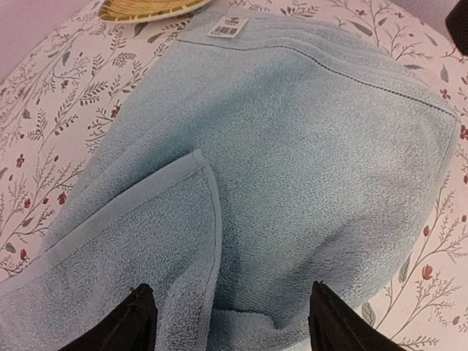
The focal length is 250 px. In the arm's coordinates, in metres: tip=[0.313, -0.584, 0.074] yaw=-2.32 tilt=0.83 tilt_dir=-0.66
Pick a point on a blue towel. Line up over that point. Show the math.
Blue towel: pixel (272, 162)
Spot straight below the gripper: (241, 287)
Offset right in the picture ≈ 0.023 m
Offset up in the picture ≈ 0.085 m
Picture right, in the arm's axes = (cos(yaw), sin(yaw)) = (cos(-2.32), sin(-2.32)) = (-0.681, -0.732)
Picture up, in the arm's axes = (-sin(yaw), cos(yaw)) = (0.732, -0.681)
Move = offset right * picture right + offset up * picture up = 0.023 * (-0.681, -0.732) + 0.085 * (0.732, -0.681) = (0.047, -0.075) m
Goal = tip + move = (0.313, -0.584) + (0.047, -0.075) = (0.360, -0.659) m
Length of the move = sqrt(0.047^2 + (-0.075)^2) = 0.089 m
Lined up already (within 0.02 m)? 0.089 >= 0.02, so no
